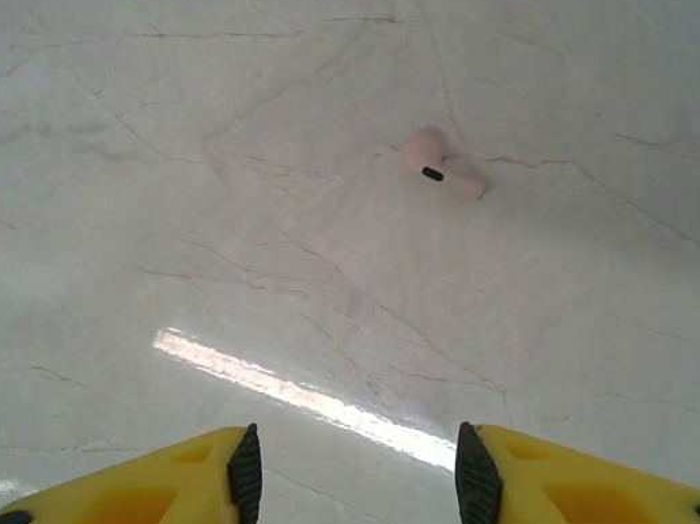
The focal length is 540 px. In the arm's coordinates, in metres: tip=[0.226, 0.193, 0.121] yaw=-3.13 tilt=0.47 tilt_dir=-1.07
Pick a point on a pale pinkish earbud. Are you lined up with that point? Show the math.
Pale pinkish earbud: at (419, 155)
Where the gripper would land: (424, 330)
Gap right in the picture ≈ -0.001 m
Gap up in the picture ≈ 0.065 m
Picture right, in the arm's axes = (cos(yaw), sin(yaw)) = (cos(-3.13), sin(-3.13)) = (-1.000, -0.012)
Picture up, in the arm's axes = (-sin(yaw), cos(yaw)) = (0.012, -1.000)
Move = gap right · picture right + gap up · picture up = -0.001 · (-1.000, -0.012) + 0.065 · (0.012, -1.000) = (0.002, -0.065) m
Target = tip + move = (0.226, 0.193) + (0.002, -0.065) = (0.228, 0.128) m
Distance to move = √(0.002² + (-0.065)²) = 0.065 m
Lined up (within 0.02 m)? 0.065 ≥ 0.02, so no
